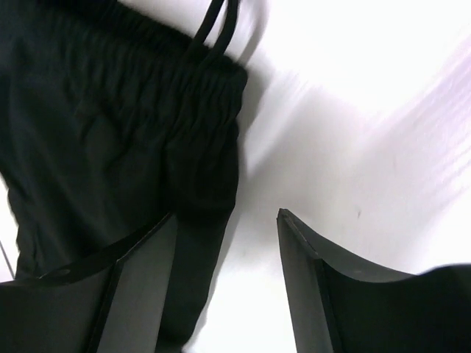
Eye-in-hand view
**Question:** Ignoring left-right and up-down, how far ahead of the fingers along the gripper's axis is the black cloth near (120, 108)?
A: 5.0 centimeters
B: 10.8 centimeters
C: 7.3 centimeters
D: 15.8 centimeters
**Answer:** A

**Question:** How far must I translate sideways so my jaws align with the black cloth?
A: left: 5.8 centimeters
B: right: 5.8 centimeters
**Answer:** A

